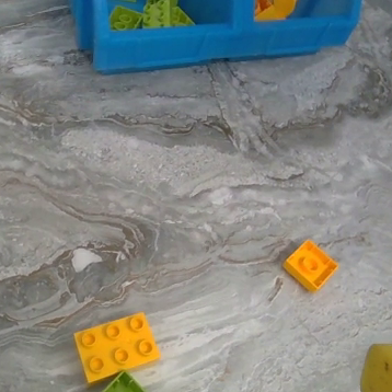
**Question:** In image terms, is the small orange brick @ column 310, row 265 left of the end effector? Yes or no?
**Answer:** No

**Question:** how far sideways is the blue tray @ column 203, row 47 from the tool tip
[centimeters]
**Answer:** Right by 5.6 centimeters

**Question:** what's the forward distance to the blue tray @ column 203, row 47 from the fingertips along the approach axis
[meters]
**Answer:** About 0.391 meters

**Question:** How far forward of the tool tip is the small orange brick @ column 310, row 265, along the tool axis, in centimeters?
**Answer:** About 21.9 centimeters

